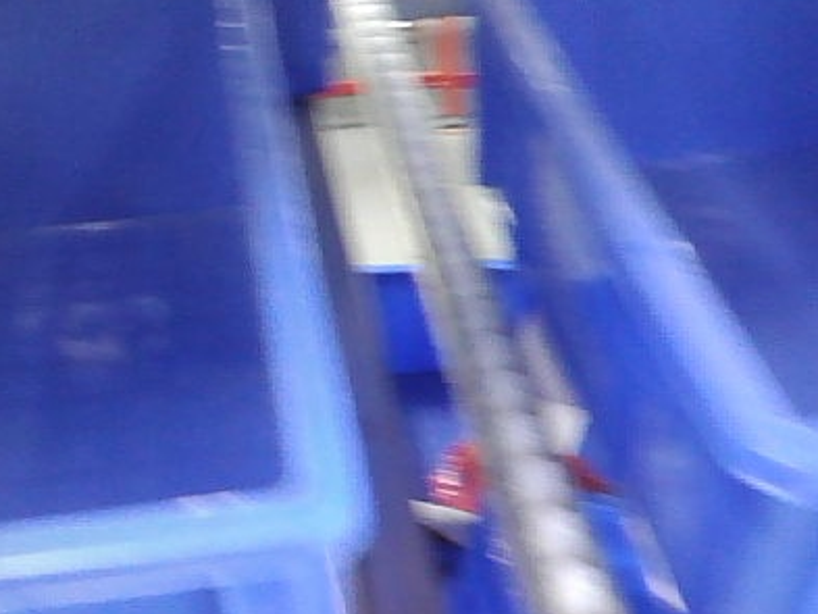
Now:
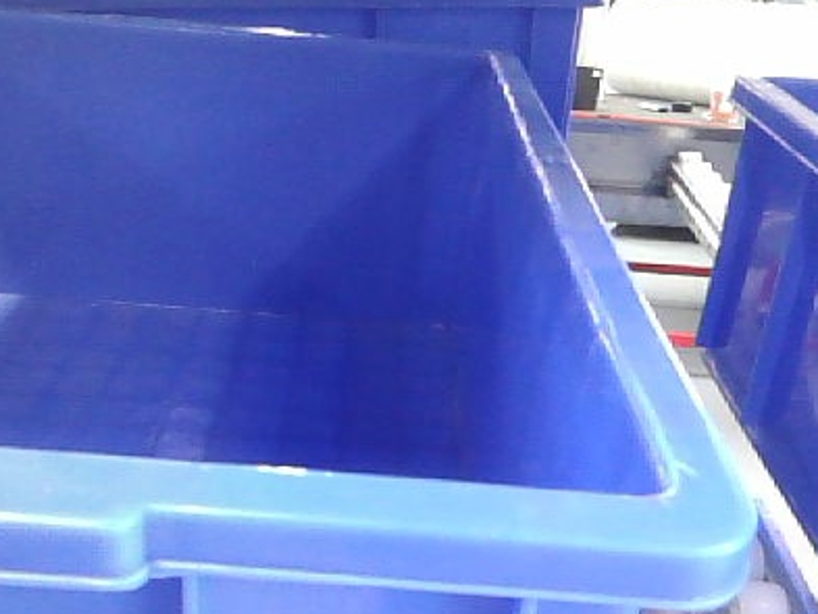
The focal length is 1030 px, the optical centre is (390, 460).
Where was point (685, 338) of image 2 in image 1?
hidden
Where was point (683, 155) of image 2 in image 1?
out of view
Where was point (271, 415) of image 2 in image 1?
[101, 335]
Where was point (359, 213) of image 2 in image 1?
[144, 123]
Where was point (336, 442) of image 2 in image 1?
[158, 352]
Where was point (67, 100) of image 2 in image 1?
out of view
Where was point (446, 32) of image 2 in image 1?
out of view
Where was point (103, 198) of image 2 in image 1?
out of view
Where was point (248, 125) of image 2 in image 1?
[20, 64]
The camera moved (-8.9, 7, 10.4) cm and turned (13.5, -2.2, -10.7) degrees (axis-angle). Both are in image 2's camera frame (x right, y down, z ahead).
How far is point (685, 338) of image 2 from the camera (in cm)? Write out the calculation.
Same point in image 1: hidden, so can't triangulate
Depth by eye ≈ 70.7 cm
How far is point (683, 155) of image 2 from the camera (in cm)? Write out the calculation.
Same point in image 1: out of view, so can't triangulate
Depth by eye ≈ 114.1 cm
